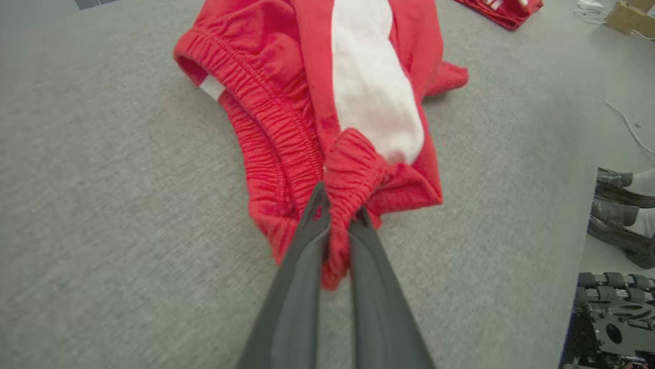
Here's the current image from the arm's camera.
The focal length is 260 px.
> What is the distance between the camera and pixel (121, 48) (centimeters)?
It's roughly 18.2 cm from the lens.
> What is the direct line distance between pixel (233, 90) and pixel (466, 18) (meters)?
About 0.339 m apart.
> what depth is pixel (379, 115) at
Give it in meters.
Somewhere near 0.107 m.
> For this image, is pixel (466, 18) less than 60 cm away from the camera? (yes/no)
Yes.
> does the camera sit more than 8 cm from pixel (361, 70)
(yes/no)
Yes.
